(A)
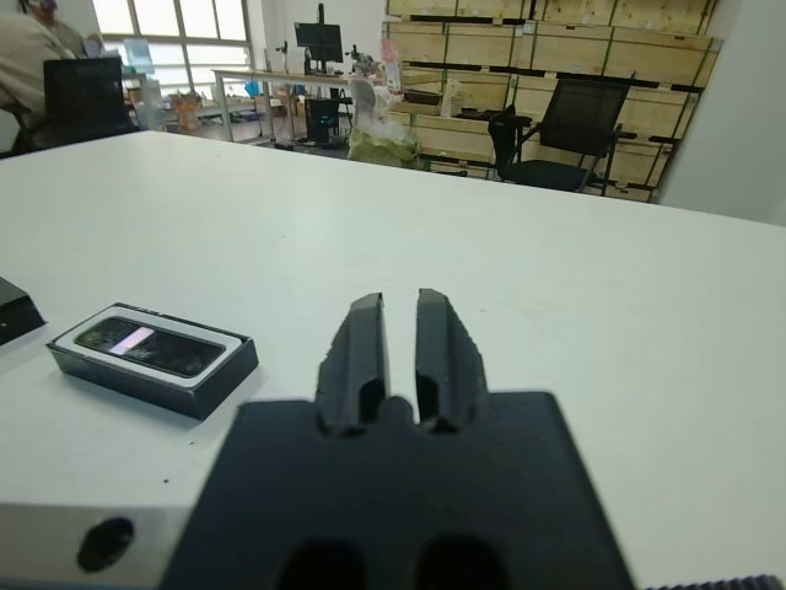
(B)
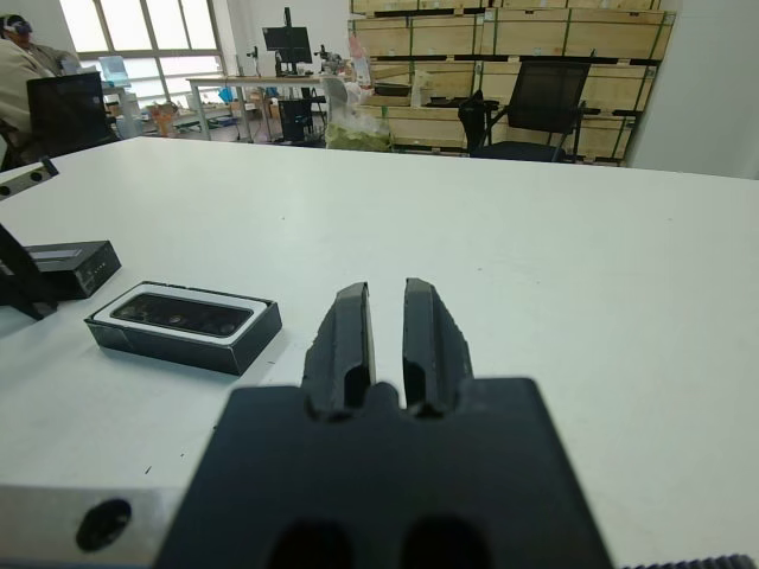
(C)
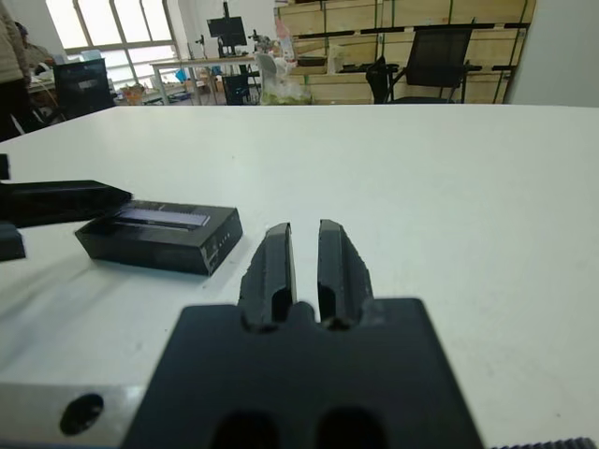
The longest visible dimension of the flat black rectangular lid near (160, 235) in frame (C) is 12.0 cm.
